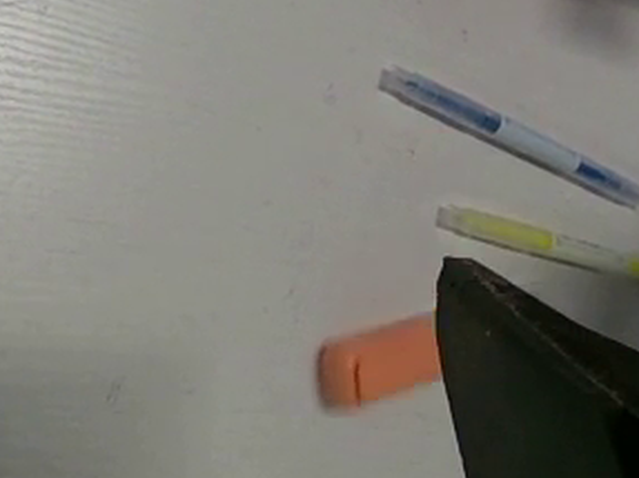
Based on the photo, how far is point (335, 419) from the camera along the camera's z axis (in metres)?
0.31

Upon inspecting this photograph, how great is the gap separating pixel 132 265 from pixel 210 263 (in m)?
0.03

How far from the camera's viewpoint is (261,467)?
290 millimetres

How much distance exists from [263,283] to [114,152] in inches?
2.64

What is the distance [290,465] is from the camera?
0.30m

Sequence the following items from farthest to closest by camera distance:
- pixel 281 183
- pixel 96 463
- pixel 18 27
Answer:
pixel 281 183, pixel 96 463, pixel 18 27

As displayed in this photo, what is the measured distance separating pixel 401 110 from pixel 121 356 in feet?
0.44

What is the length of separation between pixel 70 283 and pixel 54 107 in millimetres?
51

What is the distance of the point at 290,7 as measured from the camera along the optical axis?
0.29m

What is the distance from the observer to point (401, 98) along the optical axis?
1.045ft

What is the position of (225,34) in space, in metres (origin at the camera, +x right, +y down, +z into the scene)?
(-0.030, -0.065, 0.275)

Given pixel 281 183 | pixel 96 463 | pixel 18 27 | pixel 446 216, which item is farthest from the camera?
pixel 446 216

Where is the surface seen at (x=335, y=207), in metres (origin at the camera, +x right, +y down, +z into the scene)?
(0.005, -0.011, 0.303)

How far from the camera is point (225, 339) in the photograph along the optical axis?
0.28m

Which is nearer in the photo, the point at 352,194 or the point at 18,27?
the point at 18,27

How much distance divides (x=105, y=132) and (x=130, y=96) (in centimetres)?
1.3

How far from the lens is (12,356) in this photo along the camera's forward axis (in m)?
0.24

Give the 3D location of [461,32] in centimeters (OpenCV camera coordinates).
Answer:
(5.4, -7.9, 33.6)

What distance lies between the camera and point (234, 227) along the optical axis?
0.917 feet

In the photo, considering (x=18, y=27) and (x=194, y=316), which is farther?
(x=194, y=316)

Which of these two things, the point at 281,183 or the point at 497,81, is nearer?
the point at 281,183

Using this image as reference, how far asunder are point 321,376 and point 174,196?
0.08m

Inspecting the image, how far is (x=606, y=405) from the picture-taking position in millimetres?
88
